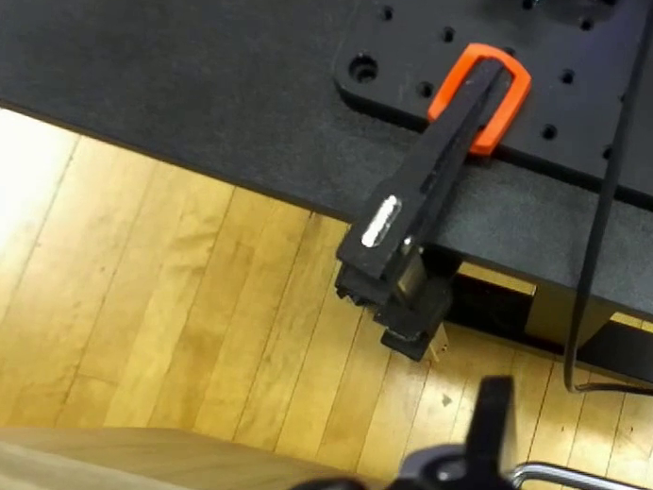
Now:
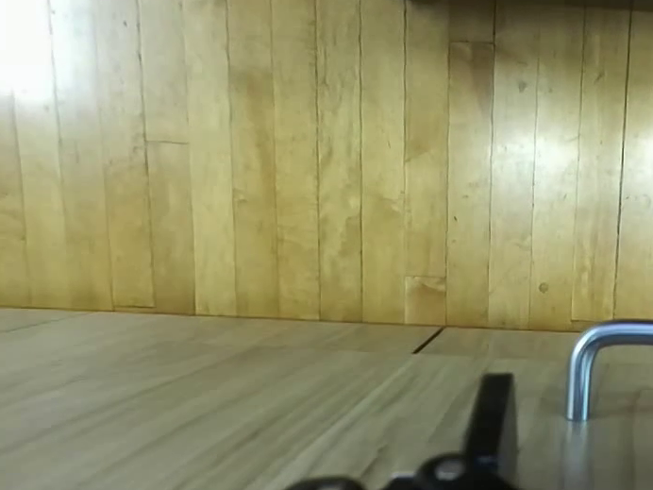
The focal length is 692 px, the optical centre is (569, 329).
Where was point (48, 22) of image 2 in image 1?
[31, 252]
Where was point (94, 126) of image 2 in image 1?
[32, 349]
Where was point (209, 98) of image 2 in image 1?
[155, 349]
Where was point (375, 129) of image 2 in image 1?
[301, 410]
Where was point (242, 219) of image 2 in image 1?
hidden
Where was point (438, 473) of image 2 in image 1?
on the gripper
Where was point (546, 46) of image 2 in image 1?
[475, 373]
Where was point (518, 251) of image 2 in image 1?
out of view
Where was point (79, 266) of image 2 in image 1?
out of view
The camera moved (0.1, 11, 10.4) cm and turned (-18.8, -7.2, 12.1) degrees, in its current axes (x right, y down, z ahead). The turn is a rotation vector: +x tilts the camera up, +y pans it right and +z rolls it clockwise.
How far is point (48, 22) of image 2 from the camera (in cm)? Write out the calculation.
Match in image 1: (31, 252)
Lens distortion: small
With the camera's turn undone = (31, 252) rotated by (18.8, 7.2, -12.1) degrees = (103, 133)
Shift in y = 133 - 22 = 111 px
Pixels from centre = 133 - 329 = -196 px
Depth = (focal length * move down - pixels from centre * move ahead) / shift = (692 * 11 - (-196) * 10.4) / 111 = (7612 - (-2038.4)) / 111 = 9650.4 / 111 = 86.9 cm
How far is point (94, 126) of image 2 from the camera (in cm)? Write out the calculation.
Match in image 1: (32, 349)
Lens distortion: small
With the camera's turn undone = (32, 349) rotated by (18.8, 7.2, -12.1) degrees = (143, 224)
Shift in y = 224 - 126 = 98 px
Pixels from centre = 224 - 329 = -105 px
Depth = (focal length * move down - pixels from centre * move ahead) / shift = (692 * 11 - (-105) * 10.4) / 98 = (7612 - (-1092)) / 98 = 8704 / 98 = 88.8 cm
